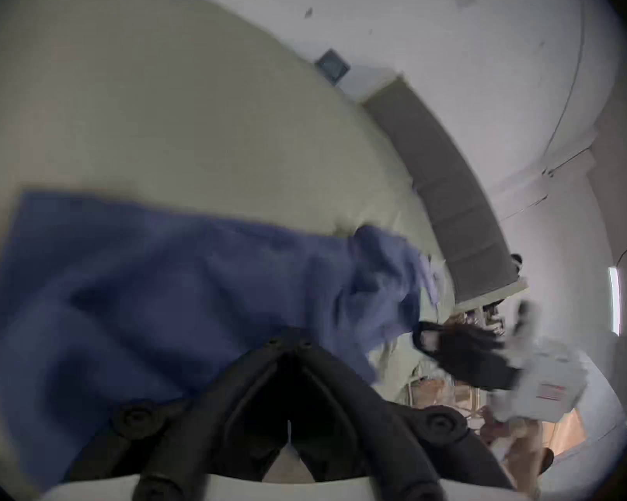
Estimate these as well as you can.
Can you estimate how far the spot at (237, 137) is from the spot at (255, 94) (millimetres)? Just about 123 millimetres.
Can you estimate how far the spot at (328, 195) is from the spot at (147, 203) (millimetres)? Just about 224 millimetres.
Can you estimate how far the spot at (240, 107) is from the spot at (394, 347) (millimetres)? Just about 369 millimetres.
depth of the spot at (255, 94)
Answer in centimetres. About 24.8 centimetres from the camera.
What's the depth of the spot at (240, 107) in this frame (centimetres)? It's roughly 21.1 centimetres from the lens.
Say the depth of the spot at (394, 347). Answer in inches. About 11.1 inches from the camera.
